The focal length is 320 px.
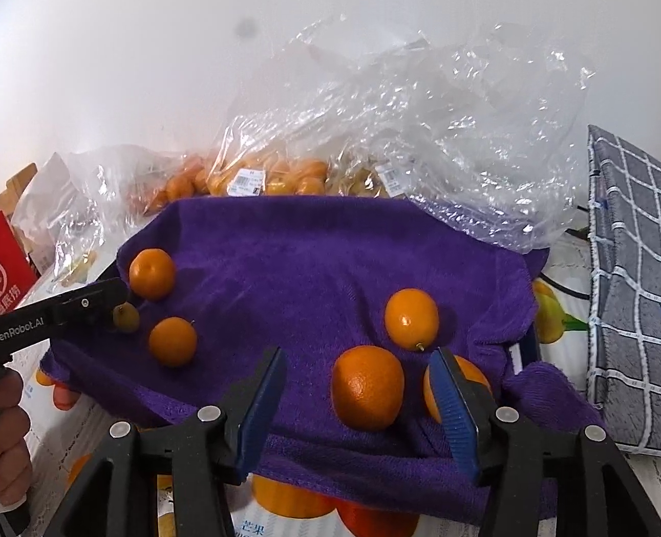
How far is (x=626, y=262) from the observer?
0.493 ft

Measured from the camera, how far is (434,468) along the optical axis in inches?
3.71

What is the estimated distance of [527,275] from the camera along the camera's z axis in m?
0.166

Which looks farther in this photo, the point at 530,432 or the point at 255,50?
the point at 255,50

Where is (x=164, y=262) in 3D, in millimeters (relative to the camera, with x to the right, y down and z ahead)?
(-136, -5, 232)

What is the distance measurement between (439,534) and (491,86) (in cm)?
27.5

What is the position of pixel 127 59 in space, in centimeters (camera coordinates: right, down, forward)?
(-37.9, -37.6, 38.7)

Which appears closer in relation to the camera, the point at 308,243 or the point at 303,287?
the point at 303,287

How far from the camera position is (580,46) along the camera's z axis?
231 mm

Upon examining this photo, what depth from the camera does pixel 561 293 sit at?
195 mm

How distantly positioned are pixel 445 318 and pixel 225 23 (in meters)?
0.474

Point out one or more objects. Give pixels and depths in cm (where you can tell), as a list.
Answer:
- grey checked cushion [659, 282]
- small fruit [127, 317]: 20.4 cm

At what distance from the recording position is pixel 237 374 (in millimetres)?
177

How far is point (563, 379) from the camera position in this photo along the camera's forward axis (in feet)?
0.353

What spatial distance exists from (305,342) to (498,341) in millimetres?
114

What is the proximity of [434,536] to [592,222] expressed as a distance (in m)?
0.261

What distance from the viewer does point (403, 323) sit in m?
0.166

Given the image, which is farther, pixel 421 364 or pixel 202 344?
pixel 202 344
